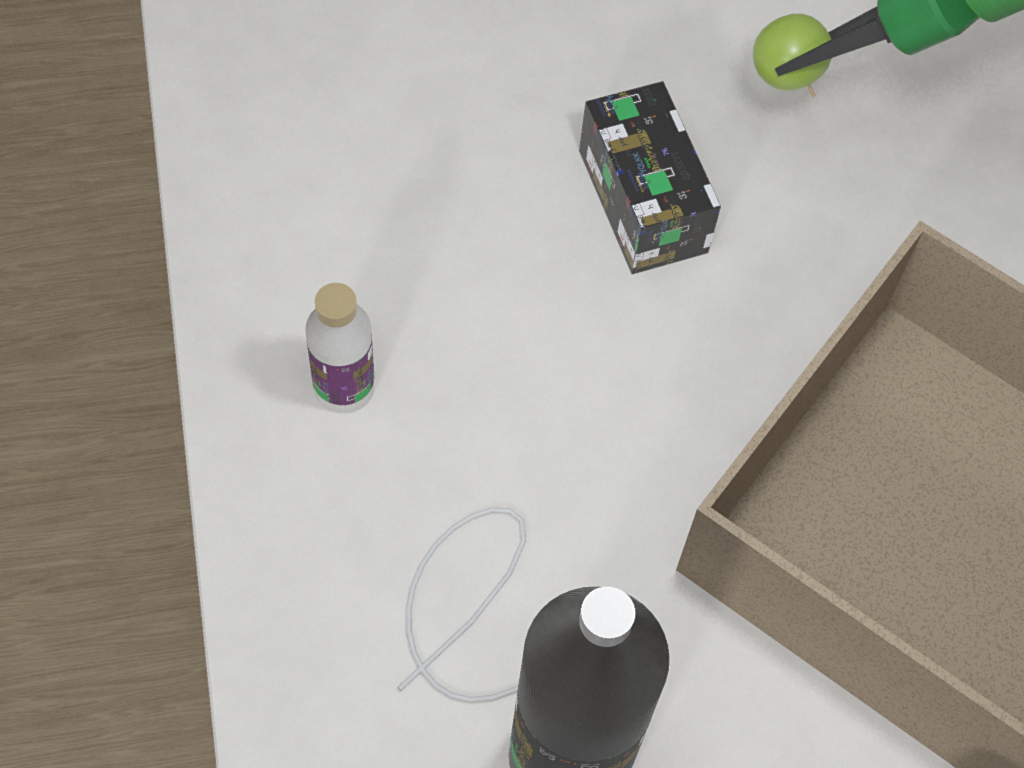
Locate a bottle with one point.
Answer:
(340, 350)

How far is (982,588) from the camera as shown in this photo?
1339 millimetres

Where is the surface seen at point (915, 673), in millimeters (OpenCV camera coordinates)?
(274, 196, 1204)

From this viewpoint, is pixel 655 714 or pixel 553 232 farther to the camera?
pixel 553 232

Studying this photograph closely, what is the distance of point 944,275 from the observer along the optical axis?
1365mm

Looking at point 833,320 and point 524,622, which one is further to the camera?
point 833,320

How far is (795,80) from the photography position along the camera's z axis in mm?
1368

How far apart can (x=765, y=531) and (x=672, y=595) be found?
0.089m

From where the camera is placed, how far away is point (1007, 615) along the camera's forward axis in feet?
4.364

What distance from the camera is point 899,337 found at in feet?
4.701

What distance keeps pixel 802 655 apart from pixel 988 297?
308 millimetres

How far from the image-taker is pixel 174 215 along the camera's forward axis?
1.461 m

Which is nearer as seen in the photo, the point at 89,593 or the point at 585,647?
the point at 585,647

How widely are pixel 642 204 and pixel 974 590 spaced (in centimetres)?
39.0

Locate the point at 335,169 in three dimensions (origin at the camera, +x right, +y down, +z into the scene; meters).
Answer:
(-0.148, -0.180, 1.487)

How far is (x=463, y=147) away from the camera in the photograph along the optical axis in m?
1.502

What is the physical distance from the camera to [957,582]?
4.397ft

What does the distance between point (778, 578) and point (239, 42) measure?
26.70 inches
